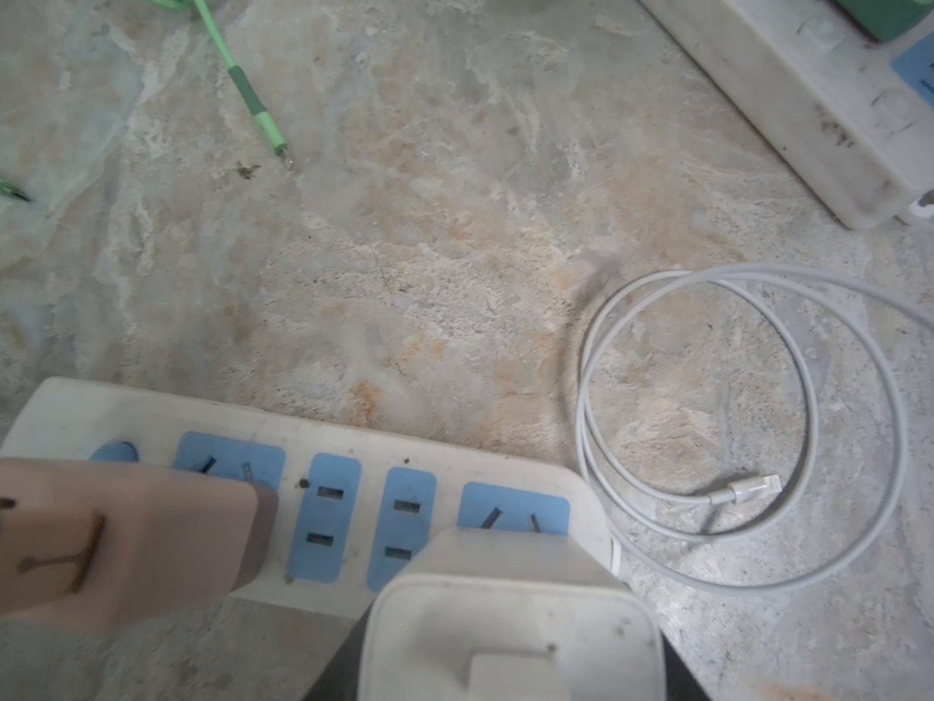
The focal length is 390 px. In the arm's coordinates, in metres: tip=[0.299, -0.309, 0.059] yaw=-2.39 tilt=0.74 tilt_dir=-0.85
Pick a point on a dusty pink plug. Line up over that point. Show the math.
Dusty pink plug: pixel (111, 541)
Where the gripper would land: (500, 554)
Gap right in the picture ≈ -0.079 m
Gap up in the picture ≈ 0.012 m
Picture right, in the arm's axes = (cos(yaw), sin(yaw)) = (cos(-2.39), sin(-2.39)) = (-0.731, -0.683)
Picture up, in the arm's axes = (-sin(yaw), cos(yaw)) = (0.683, -0.731)
Move = gap right × picture right + gap up × picture up = -0.079 × (-0.731, -0.683) + 0.012 × (0.683, -0.731) = (0.066, 0.045) m
New position = tip + move = (0.299, -0.309) + (0.066, 0.045) = (0.365, -0.264) m
Length of the move = √(0.066² + 0.045²) = 0.080 m
Lined up to begin with (within 0.02 m)? 0.080 ≥ 0.02, so no
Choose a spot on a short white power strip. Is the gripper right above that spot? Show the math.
Short white power strip: pixel (140, 413)
Where the gripper would land: (500, 554)
Gap right in the picture ≈ -0.130 m
Gap up in the picture ≈ 0.046 m
Picture right, in the arm's axes = (cos(yaw), sin(yaw)) = (cos(-2.39), sin(-2.39)) = (-0.731, -0.683)
Picture up, in the arm's axes = (-sin(yaw), cos(yaw)) = (0.683, -0.731)
Move = gap right × picture right + gap up × picture up = -0.130 × (-0.731, -0.683) + 0.046 × (0.683, -0.731) = (0.126, 0.055) m
New position = tip + move = (0.299, -0.309) + (0.126, 0.055) = (0.425, -0.254) m
Length of the move = √(0.126² + 0.055²) = 0.137 m
Lined up (within 0.02 m)? 0.137 ≥ 0.02, so no
